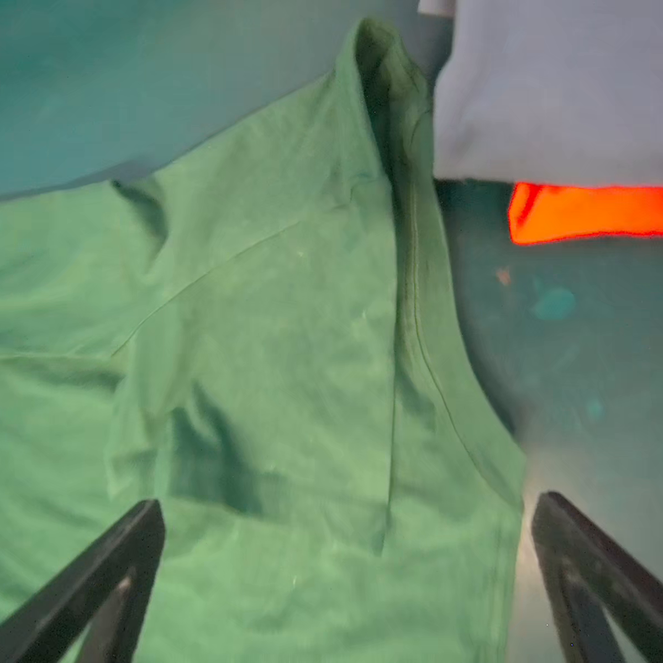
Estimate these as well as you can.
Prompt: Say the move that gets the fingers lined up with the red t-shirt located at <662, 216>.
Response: Approximately 13.7 cm right and 5.1 cm up.

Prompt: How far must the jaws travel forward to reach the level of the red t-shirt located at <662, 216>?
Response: Close to 9.0 cm.

